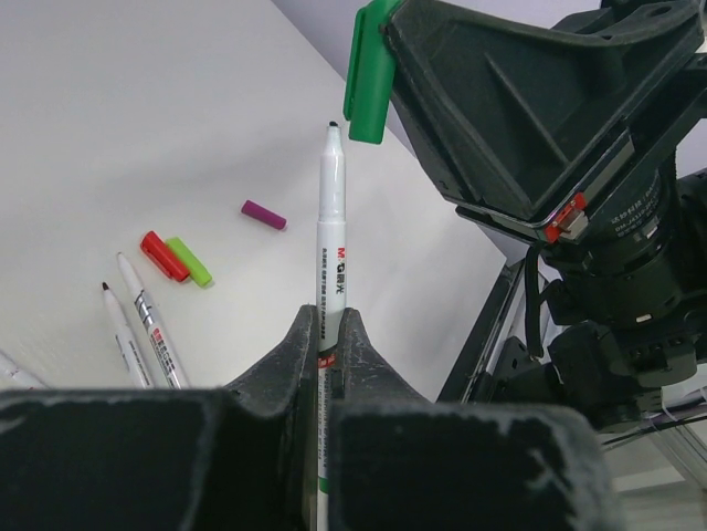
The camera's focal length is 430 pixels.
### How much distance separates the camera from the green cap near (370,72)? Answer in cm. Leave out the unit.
12.9

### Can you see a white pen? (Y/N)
Y.

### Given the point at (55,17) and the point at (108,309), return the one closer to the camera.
point at (108,309)

